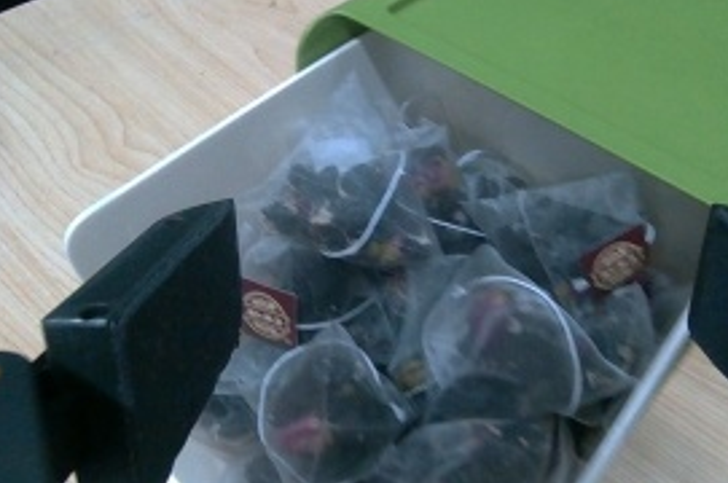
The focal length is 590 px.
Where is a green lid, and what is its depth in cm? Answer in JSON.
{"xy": [694, 63], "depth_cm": 17.6}
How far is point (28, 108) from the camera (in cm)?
35.4
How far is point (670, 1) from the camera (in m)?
0.202
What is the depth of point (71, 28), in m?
0.412
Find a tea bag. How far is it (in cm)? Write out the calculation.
Pixel: (452, 481)
Endpoints: (374, 474), (543, 474)
Apparent size = 543 - 374 = 169 px
Physical size: about 4.1 cm
Distance from the camera = focal length * physical size / apparent size = 590 * 4.1 / 169 = 14.3 cm
